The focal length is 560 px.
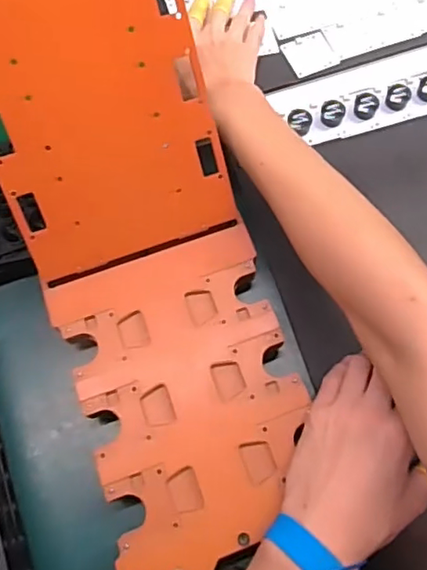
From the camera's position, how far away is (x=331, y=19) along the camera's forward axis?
559 mm

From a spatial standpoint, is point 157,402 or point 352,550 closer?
point 352,550

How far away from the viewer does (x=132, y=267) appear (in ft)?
1.487

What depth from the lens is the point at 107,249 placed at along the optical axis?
0.440 m

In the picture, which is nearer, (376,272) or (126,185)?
(376,272)

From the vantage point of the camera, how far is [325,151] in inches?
20.44

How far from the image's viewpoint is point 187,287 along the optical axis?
0.449m

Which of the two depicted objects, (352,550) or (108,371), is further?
(108,371)

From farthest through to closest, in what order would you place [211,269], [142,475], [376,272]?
[211,269]
[142,475]
[376,272]

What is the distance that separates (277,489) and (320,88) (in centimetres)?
36.5

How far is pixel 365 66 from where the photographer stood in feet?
1.797

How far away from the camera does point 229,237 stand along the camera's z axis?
18.06 inches

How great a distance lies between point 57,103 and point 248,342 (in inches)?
8.72

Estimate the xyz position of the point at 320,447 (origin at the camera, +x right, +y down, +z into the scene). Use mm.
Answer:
(72, 107, 385)

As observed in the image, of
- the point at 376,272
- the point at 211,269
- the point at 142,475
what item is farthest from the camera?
the point at 211,269

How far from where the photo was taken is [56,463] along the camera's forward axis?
44.6 centimetres

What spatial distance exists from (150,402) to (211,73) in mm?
272

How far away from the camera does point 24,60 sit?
36.3cm

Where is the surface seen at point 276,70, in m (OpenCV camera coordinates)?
(0.063, -0.213, 0.542)

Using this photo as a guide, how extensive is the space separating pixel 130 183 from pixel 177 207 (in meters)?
0.041

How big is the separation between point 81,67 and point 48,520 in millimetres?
329

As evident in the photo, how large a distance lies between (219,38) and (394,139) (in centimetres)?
19.0

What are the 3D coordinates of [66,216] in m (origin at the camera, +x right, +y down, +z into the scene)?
(-0.108, -0.052, 0.415)
